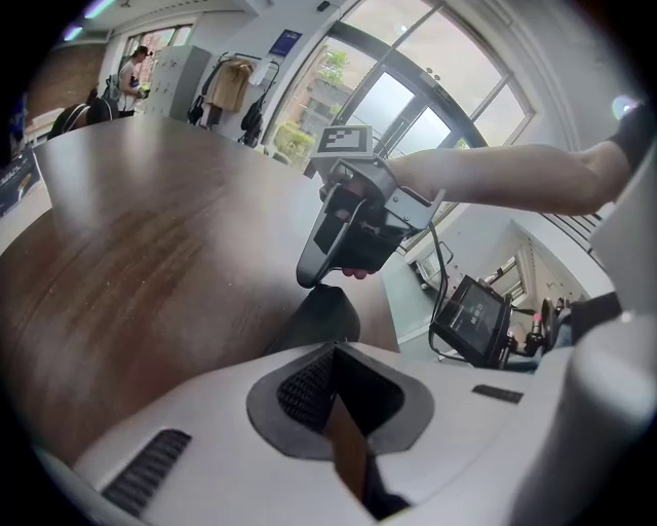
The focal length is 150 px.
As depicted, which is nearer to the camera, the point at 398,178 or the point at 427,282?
the point at 398,178

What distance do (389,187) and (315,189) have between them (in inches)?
17.68

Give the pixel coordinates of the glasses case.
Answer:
(319, 320)

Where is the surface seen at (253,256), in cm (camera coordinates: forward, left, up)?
(19.4, 10.8, 1.1)

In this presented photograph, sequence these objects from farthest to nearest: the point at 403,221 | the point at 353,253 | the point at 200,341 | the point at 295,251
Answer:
the point at 295,251
the point at 353,253
the point at 403,221
the point at 200,341

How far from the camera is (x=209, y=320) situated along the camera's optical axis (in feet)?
0.385

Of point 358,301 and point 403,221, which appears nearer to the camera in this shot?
point 403,221

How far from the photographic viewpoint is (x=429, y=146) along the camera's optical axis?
191.0cm

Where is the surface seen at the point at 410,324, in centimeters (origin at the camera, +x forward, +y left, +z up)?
(167.0, -91.1, -70.9)

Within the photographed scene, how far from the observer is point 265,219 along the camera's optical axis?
0.258 meters

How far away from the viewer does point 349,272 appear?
19.2cm

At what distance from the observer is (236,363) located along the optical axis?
0.358 ft

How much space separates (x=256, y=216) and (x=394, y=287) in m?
2.103

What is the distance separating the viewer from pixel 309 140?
209.0 cm

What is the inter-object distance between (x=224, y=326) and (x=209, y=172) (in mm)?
334

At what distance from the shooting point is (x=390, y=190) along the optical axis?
13.9cm

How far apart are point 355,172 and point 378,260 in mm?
103

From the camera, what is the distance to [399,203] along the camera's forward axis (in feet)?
0.469
